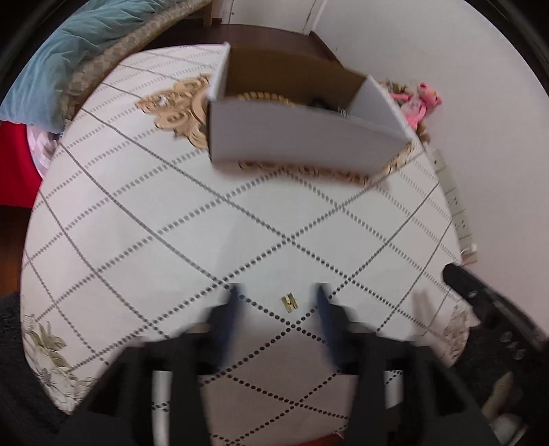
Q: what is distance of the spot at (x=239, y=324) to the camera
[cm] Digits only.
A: 13.9
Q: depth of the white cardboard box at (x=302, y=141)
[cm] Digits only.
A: 16.2
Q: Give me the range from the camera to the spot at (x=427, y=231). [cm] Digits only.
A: 21.9
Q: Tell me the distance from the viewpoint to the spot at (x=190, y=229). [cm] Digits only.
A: 15.4
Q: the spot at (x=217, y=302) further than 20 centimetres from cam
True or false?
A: false
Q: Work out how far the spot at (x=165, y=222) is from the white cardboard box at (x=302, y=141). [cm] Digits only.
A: 12.8
